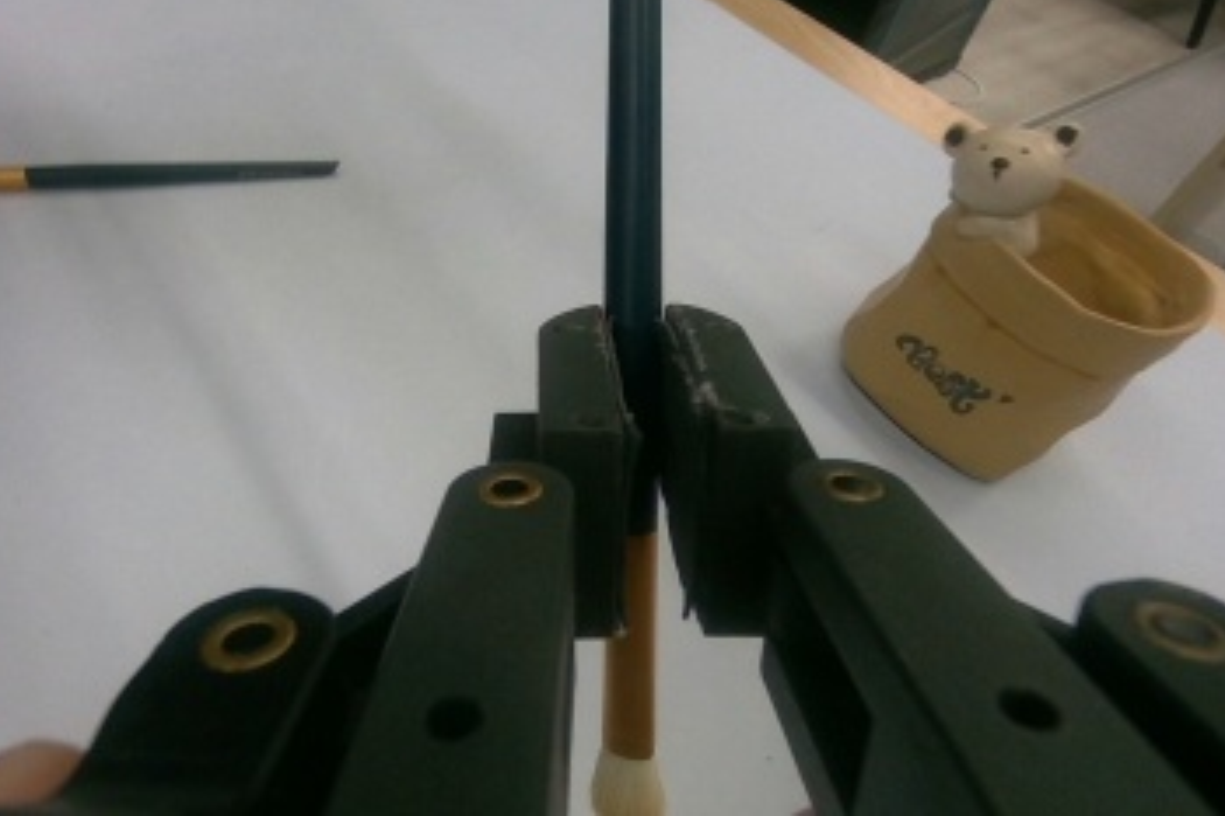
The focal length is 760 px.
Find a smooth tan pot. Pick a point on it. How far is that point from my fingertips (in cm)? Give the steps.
Where the fingertips would meet: at (640, 454), depth ≈ 11.2 cm
Smooth tan pot: at (999, 341), depth ≈ 22.4 cm
Ahead = object depth − fingertip depth = 22.4 − 11.2 = 11.2 cm
Right of the fingertips ≈ 11.6 cm
Down from the fingertips ≈ -2.5 cm
Total distance = √(ahead² + right² + down²) = √(11.2² + 11.6² + (-2.5)²) = 16.3 cm
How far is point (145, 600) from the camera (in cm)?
19.1
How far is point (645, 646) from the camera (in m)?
0.100
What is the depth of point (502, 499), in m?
0.075
